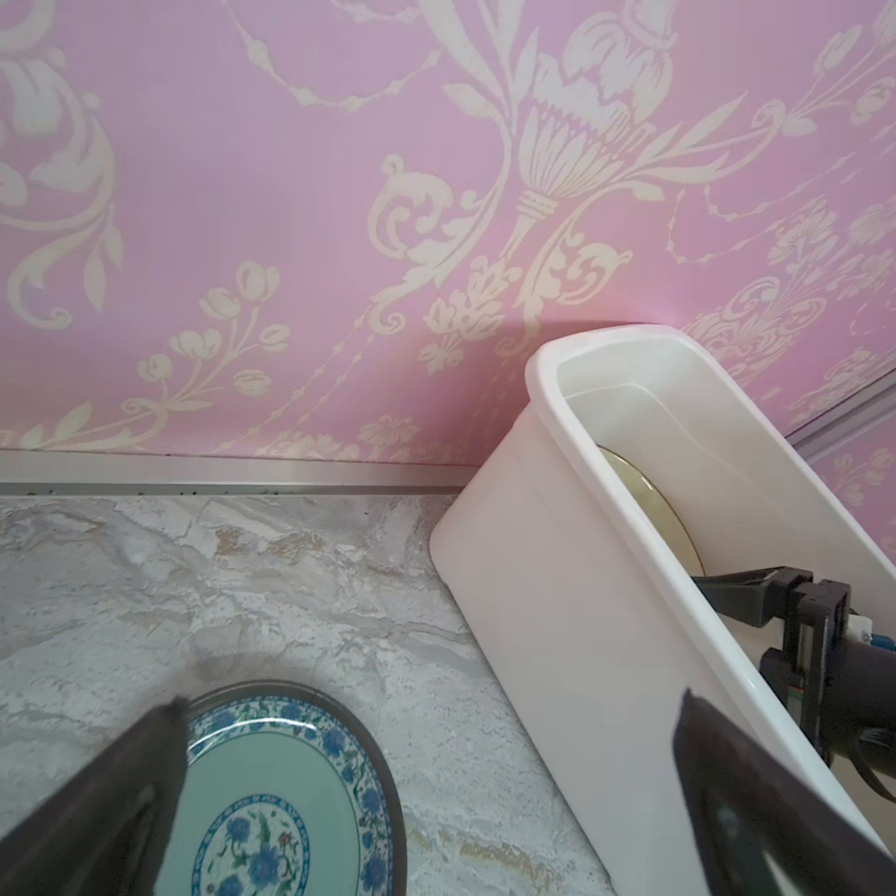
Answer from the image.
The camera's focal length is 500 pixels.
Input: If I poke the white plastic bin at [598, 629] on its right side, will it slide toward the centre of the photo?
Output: yes
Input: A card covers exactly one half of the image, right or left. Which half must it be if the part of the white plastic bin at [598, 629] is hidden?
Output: right
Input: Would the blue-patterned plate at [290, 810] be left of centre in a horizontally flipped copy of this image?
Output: no
